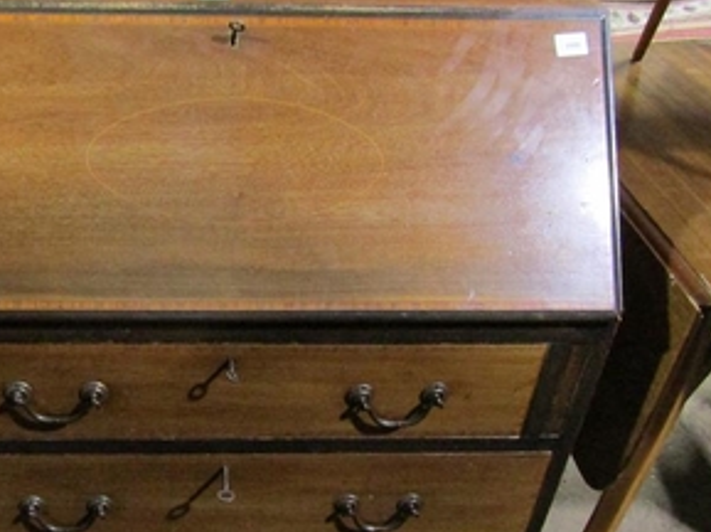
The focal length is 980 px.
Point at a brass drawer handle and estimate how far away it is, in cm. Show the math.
Position in the image: (385, 424)
Endpoints: (345, 415), (446, 400)
Apparent size = sqrt((446 - 345)**2 + (415 - 400)**2) = 102 px
Physical size ~ 10.1 cm
Depth = focal length * physical size / apparent size = 980 * 10.1 / 102 = 97.0 cm
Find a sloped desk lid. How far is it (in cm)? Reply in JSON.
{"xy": [222, 139], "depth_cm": 93.6}
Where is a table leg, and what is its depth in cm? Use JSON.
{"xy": [613, 508], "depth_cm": 114.2}
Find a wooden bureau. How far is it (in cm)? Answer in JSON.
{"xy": [217, 306], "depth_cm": 90.5}
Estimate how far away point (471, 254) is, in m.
0.927
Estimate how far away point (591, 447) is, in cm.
119.5
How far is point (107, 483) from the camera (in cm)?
104.4
